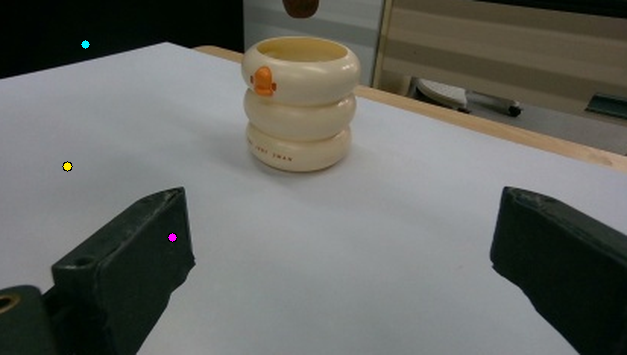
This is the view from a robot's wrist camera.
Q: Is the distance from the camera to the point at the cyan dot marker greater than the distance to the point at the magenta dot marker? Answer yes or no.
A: Yes.
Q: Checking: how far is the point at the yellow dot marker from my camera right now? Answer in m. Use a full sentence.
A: The z-distance from the camera to the point at the yellow dot marker is 0.292 m.
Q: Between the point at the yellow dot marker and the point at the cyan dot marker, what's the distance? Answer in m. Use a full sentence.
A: As the crow flies, the point at the yellow dot marker to the point at the cyan dot marker is 0.935 m.
